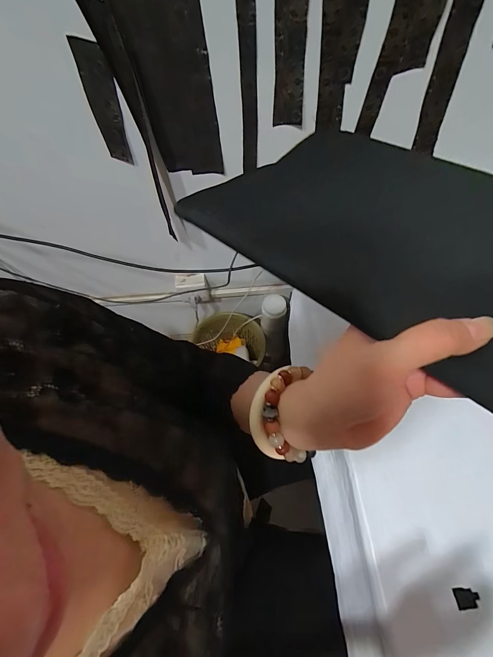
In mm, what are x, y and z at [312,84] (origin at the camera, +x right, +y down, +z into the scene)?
(102, -380, 461)

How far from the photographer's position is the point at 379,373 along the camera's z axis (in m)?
0.162

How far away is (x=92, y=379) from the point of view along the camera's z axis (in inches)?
8.73

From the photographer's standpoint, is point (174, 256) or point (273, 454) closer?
point (273, 454)

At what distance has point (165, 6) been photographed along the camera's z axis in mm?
401

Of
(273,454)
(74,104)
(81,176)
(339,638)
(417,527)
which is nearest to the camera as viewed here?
(273,454)

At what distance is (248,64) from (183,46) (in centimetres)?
10.0

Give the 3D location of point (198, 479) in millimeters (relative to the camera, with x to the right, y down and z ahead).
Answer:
(-44, 138, 272)

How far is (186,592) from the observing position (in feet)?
0.790

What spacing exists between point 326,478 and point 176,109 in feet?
2.133

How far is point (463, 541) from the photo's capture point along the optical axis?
37.1cm

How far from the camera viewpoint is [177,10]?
385mm

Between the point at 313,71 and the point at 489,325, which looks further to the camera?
the point at 313,71

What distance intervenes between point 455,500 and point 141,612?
0.391 m

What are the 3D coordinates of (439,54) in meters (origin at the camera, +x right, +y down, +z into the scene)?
(0.286, -0.406, 0.438)

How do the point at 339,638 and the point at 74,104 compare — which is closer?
the point at 339,638

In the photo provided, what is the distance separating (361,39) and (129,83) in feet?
1.129

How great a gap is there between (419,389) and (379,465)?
10.22 inches

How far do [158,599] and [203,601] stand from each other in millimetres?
52

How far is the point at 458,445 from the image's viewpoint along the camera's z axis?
0.417 meters

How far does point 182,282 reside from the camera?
87.2 centimetres

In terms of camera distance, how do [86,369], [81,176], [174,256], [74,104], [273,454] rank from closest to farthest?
[86,369] → [273,454] → [74,104] → [81,176] → [174,256]

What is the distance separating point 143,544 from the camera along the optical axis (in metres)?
0.212
